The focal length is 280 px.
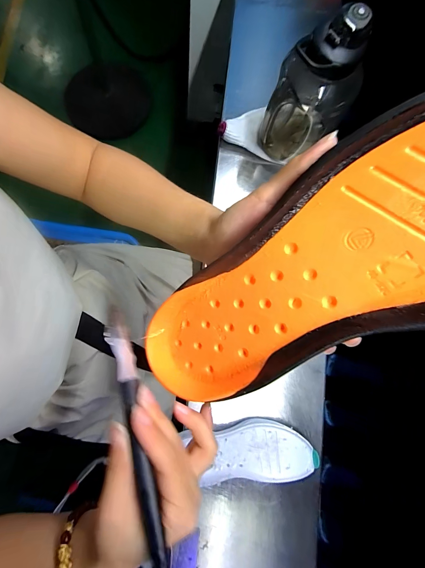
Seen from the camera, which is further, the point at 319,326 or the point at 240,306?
the point at 240,306

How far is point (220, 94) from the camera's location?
106.8 cm

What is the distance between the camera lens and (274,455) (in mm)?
447

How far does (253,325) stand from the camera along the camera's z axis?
214mm

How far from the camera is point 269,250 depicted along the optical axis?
201mm

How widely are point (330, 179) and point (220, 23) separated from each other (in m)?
1.032

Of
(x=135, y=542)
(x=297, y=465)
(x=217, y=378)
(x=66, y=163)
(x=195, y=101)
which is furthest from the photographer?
(x=195, y=101)

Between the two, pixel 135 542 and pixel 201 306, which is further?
pixel 201 306

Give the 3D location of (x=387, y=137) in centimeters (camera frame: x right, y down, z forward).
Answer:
(9.3, -7.7, 16.3)

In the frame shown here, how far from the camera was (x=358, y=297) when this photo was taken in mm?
182

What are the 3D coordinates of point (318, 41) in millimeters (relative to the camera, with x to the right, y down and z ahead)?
(138, -320, 402)

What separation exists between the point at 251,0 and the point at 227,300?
30.78 inches

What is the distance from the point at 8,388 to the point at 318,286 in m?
0.244

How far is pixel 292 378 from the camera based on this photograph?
499mm

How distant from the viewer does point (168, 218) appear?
26.1cm

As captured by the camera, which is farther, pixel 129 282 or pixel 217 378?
pixel 129 282

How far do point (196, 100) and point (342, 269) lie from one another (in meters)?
1.174

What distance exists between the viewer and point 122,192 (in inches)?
11.14

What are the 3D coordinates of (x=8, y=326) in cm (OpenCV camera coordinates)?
(-14.6, 3.1, 18.6)

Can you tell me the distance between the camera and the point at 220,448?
0.441 m

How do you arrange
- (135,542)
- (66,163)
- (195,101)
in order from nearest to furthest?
(135,542) < (66,163) < (195,101)

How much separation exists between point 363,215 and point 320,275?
42 mm
